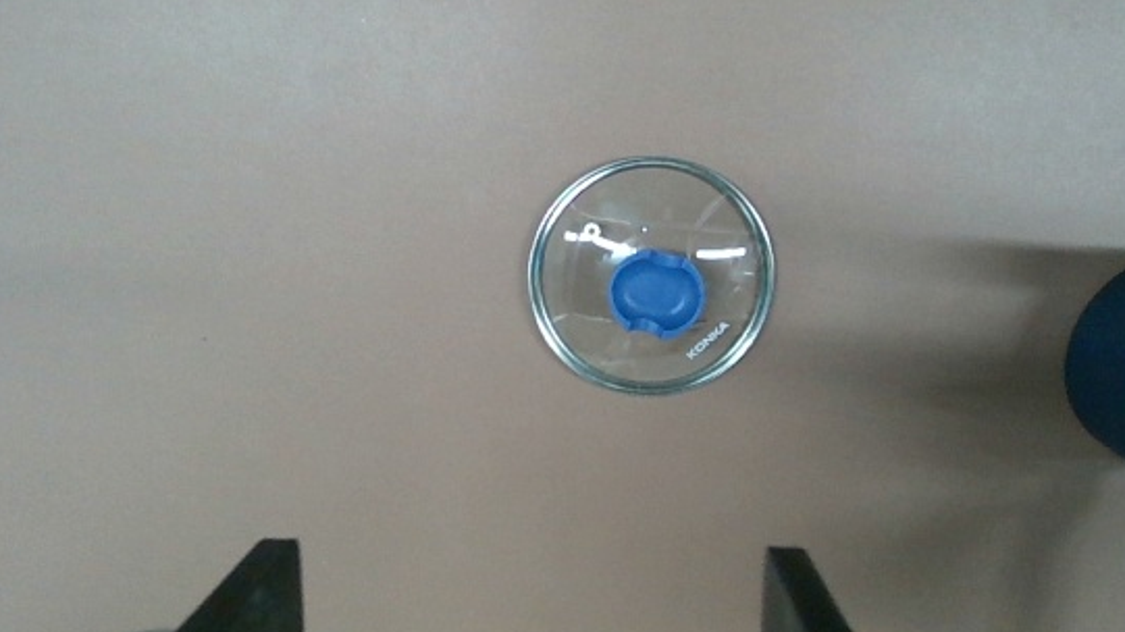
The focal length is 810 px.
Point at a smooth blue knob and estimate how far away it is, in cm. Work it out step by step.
Position in the image: (658, 296)
Edge pixels: (610, 280), (702, 305)
Apparent size = sqrt((702 - 610)^2 + (305 - 280)^2) = 95 px
Real size ≈ 6.2 cm
Depth = focal length * real size / apparent size = 810 * 6.2 / 95 = 52.9 cm
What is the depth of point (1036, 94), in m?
0.55
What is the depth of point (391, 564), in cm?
62.9
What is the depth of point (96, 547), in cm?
62.8
